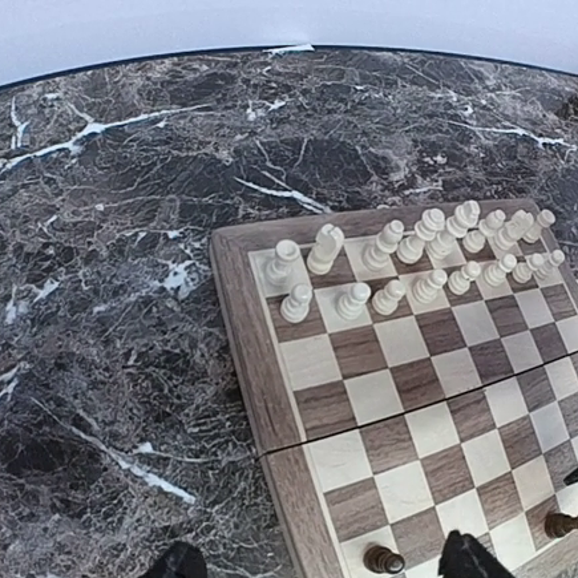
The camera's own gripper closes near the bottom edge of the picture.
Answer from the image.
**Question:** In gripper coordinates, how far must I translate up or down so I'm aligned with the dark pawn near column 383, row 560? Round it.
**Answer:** 4 inches down

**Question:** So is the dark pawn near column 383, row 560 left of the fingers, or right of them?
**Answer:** Right

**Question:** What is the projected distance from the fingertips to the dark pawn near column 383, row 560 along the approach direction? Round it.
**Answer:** Around 3 inches

